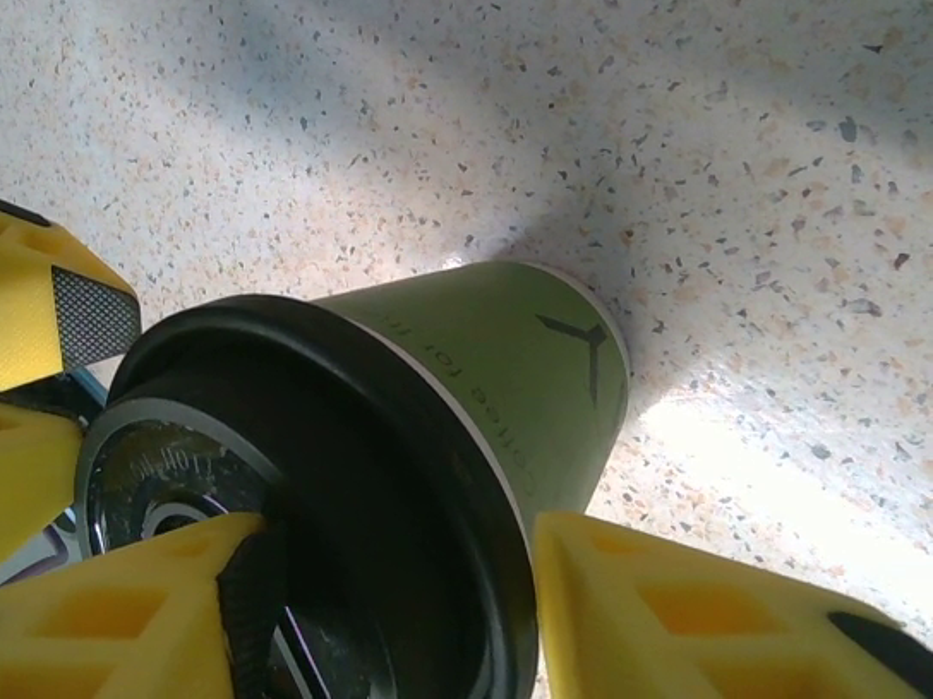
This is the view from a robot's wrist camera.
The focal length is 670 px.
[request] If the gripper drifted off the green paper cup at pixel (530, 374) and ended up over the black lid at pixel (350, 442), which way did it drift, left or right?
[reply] left
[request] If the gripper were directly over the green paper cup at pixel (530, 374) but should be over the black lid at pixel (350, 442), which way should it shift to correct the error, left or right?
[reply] left
